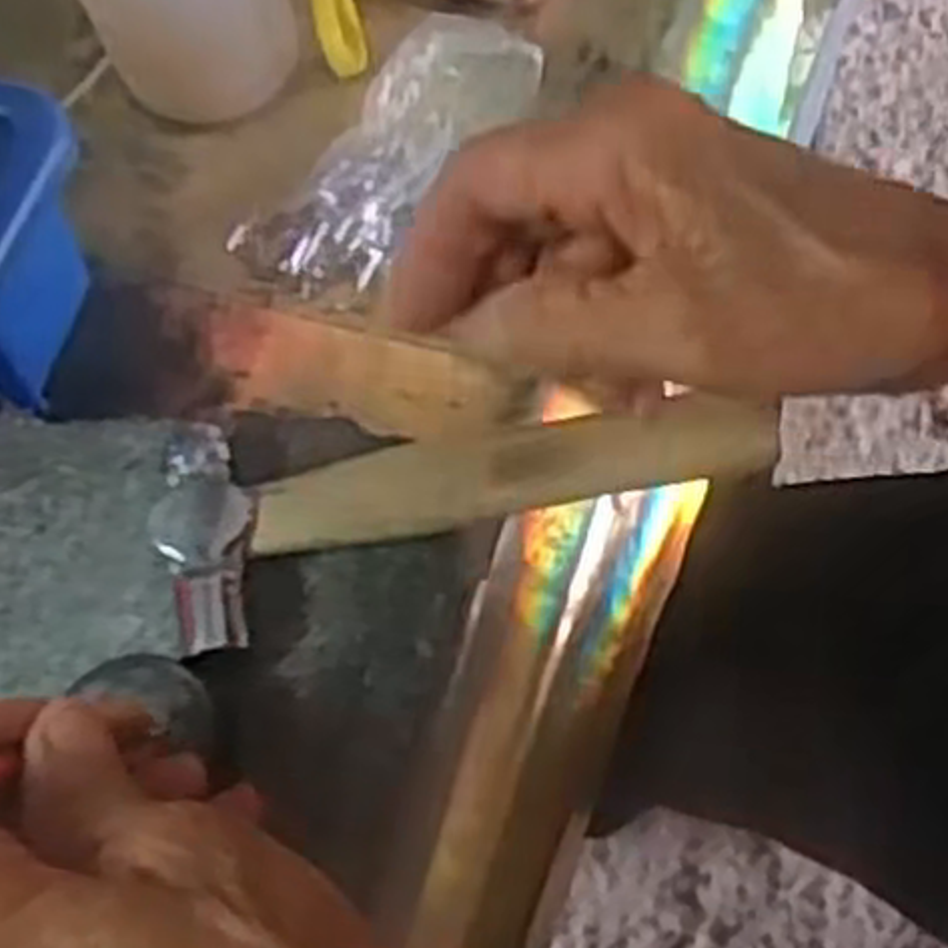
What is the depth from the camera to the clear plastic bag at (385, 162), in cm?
47.9
